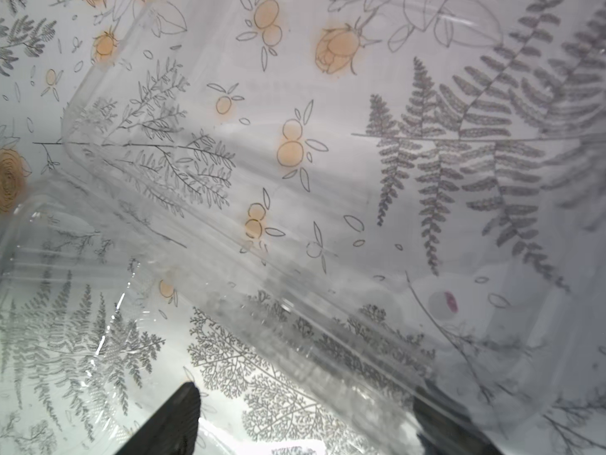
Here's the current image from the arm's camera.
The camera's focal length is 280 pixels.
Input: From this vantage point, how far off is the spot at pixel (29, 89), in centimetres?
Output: 18.6 centimetres
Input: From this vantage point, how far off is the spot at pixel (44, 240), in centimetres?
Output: 18.3 centimetres
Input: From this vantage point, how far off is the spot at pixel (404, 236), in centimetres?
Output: 11.1 centimetres
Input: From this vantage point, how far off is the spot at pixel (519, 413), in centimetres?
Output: 9.9 centimetres
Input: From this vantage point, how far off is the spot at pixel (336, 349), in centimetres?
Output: 12.0 centimetres
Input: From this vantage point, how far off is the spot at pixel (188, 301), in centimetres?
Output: 14.6 centimetres
